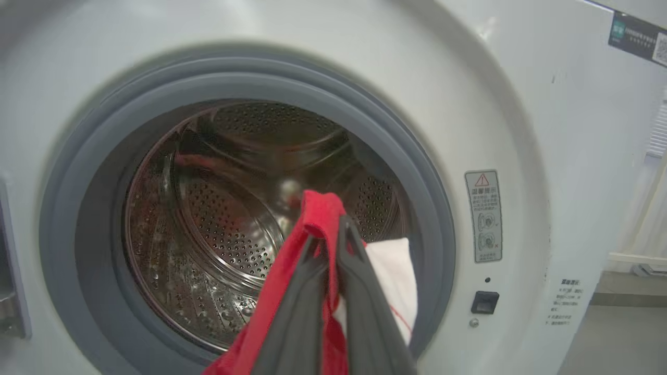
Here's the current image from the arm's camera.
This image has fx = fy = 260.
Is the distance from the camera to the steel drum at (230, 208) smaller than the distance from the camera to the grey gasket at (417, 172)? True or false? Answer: false
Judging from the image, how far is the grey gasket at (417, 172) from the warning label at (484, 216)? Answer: about 7.4 cm
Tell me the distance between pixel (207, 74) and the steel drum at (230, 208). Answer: about 42.5 cm
